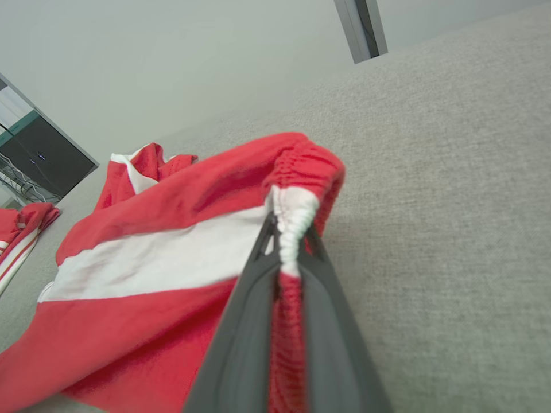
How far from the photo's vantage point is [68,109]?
0.898m

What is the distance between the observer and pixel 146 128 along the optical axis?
0.877 metres

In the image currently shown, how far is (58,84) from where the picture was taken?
83.2 cm

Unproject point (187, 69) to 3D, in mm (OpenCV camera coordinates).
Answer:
(-215, -336, 691)

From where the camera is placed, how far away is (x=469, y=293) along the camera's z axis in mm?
102

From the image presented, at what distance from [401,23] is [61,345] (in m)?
0.658

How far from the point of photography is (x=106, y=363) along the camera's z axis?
15.3cm

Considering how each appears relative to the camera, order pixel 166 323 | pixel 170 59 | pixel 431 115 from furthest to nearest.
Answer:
pixel 170 59 → pixel 431 115 → pixel 166 323

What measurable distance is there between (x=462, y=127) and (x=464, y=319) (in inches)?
4.46

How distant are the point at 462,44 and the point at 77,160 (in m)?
2.107

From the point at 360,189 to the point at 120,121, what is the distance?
93.1 cm

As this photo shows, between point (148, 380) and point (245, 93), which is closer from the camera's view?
point (148, 380)

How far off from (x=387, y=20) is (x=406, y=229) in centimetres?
54.6

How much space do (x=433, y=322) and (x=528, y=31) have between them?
0.245 metres

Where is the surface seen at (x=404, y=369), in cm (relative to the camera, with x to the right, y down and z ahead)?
(4.7, 5.9, 9.8)

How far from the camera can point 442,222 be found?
0.410 ft

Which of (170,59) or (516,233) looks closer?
(516,233)

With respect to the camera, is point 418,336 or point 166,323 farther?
point 166,323

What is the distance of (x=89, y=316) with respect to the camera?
0.172 m

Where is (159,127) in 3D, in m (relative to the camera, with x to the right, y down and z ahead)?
(-0.346, -0.239, 0.858)

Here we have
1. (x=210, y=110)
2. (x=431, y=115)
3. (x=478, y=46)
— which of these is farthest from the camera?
(x=210, y=110)

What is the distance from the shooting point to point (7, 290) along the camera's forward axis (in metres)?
0.343

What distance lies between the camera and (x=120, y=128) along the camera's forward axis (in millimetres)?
906
